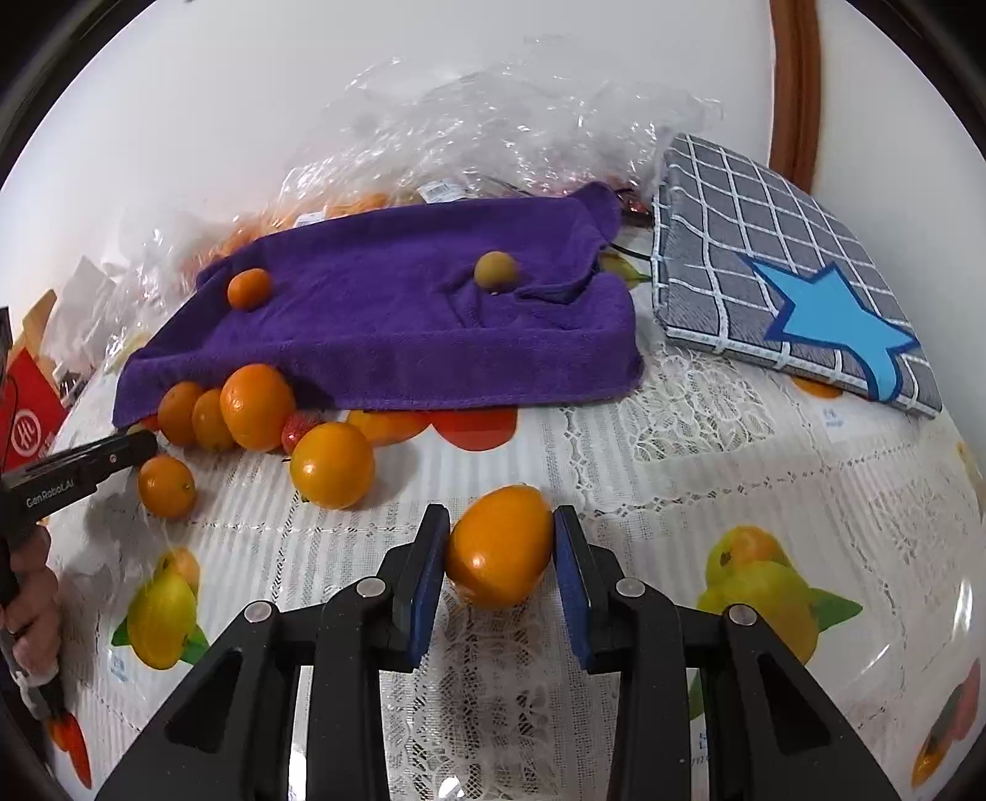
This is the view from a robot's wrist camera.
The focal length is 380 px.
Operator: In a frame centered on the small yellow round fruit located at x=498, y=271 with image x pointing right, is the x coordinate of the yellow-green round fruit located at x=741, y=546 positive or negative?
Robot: positive
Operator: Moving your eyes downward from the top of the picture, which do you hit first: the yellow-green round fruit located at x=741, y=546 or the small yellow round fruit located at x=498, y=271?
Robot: the small yellow round fruit
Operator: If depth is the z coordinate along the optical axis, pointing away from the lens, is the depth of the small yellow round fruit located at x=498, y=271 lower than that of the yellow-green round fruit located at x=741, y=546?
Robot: no
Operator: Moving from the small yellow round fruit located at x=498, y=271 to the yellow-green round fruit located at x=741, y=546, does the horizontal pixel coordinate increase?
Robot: yes
